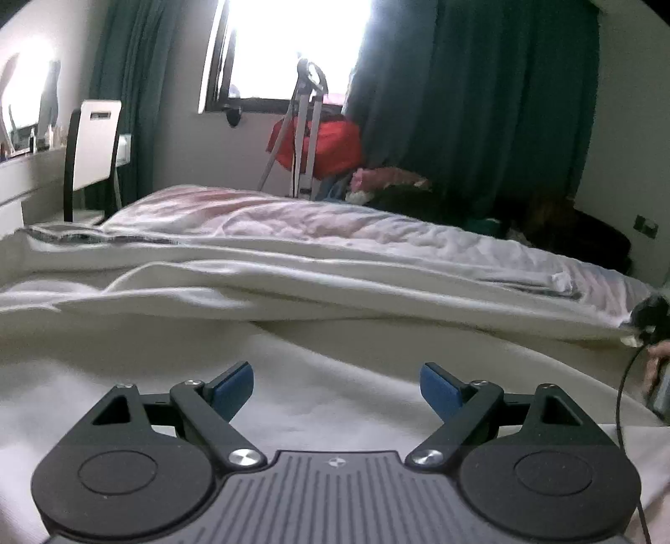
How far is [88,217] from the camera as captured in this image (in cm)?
108.5

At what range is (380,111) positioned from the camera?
137.3cm

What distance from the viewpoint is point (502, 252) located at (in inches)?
23.79

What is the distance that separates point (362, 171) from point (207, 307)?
1.287 meters

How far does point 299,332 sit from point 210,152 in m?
1.630

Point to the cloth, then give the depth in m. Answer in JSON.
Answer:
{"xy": [335, 334], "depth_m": 0.266}

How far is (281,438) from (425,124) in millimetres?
1654

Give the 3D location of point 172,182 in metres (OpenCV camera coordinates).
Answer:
(-0.957, -0.635, 1.552)

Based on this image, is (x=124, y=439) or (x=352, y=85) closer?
(x=124, y=439)

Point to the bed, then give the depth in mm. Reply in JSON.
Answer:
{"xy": [292, 226], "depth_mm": 509}

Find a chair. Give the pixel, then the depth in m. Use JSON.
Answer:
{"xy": [94, 146], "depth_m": 0.883}

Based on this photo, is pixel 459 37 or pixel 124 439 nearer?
pixel 124 439

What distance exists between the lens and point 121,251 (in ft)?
0.897

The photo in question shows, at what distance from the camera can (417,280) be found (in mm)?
310

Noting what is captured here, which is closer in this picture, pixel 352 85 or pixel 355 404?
pixel 355 404

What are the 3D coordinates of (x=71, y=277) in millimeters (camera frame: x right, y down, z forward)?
(-290, -17, 249)

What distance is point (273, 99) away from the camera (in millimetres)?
1449

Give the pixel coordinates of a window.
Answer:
(292,45)

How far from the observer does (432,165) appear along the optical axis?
1.537 metres

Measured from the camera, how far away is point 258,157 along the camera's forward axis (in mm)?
1537

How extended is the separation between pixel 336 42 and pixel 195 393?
1.892m
